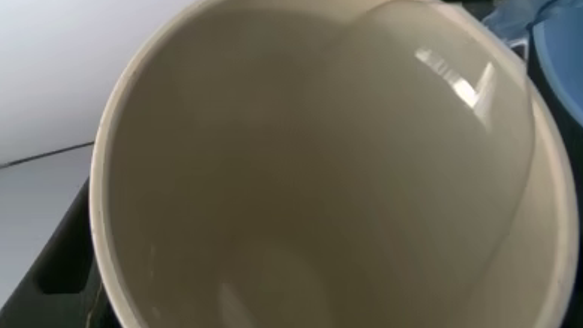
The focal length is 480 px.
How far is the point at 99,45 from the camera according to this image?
1.063 feet

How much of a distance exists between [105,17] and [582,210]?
29.1cm

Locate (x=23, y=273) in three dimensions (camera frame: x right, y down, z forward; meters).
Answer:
(-0.194, 0.079, 0.336)

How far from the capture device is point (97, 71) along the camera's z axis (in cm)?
34.6

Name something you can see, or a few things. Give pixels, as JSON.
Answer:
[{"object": "cream cup", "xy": [331, 192]}]

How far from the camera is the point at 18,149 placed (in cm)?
37.2

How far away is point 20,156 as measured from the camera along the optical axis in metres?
0.379

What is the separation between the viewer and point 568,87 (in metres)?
0.124

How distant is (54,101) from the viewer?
0.348 meters

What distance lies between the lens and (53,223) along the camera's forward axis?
1.194 ft

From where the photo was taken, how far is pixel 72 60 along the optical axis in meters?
0.324

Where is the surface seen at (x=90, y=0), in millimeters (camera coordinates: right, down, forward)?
(-123, -100, 288)
